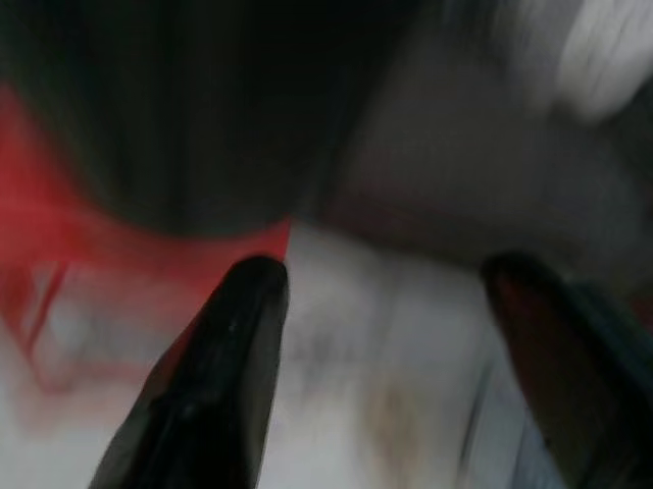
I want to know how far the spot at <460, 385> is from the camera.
85.5 centimeters.
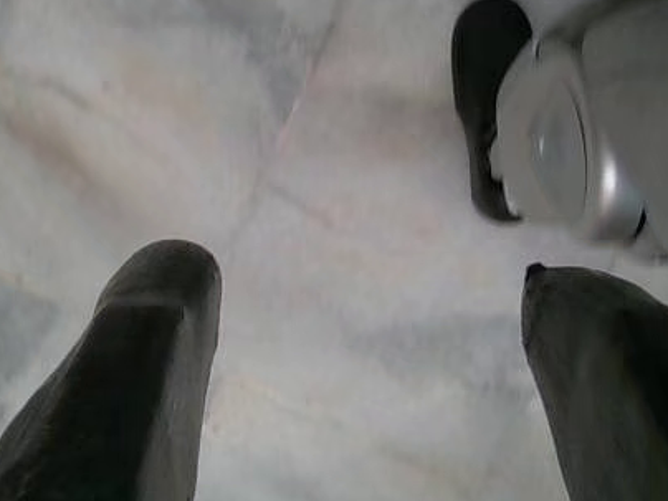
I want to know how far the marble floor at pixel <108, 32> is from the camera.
59.5 centimeters.
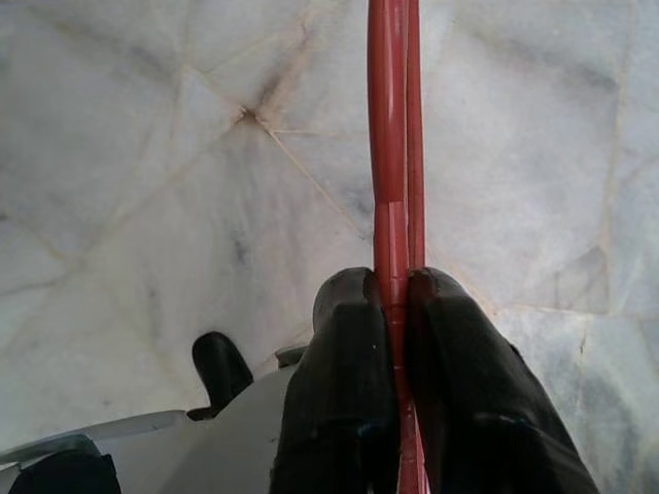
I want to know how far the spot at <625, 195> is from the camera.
66.5 centimeters.
